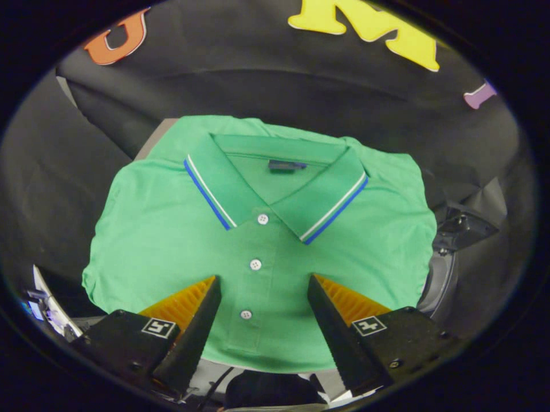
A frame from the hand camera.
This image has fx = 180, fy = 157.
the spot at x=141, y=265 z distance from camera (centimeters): 12
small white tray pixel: small white tray not visible
